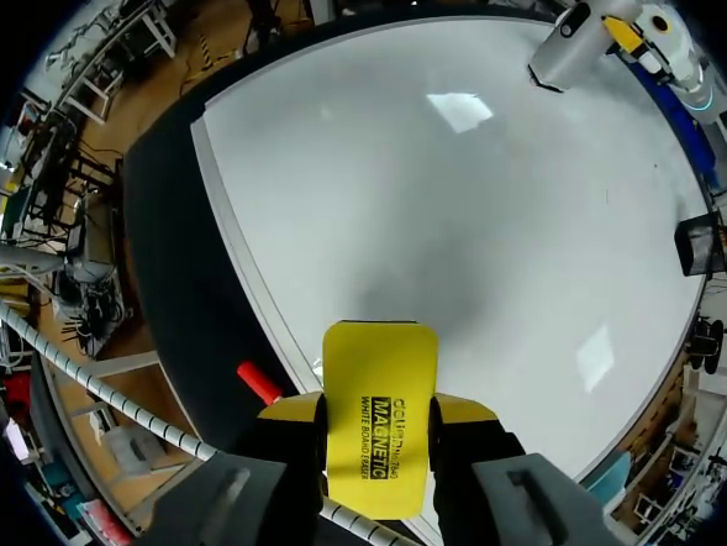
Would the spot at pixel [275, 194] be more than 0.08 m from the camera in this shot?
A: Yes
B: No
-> A
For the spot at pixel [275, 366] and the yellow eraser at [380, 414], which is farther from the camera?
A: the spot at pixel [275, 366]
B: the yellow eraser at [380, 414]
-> A
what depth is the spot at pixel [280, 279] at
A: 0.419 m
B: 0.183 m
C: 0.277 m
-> B
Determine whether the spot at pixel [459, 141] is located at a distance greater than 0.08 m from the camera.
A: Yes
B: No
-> A
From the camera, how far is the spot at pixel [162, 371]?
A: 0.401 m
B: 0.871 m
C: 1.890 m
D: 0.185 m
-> D
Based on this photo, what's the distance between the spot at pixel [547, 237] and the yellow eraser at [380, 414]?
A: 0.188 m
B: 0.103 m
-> A
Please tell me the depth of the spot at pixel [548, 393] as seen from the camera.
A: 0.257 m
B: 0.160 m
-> B
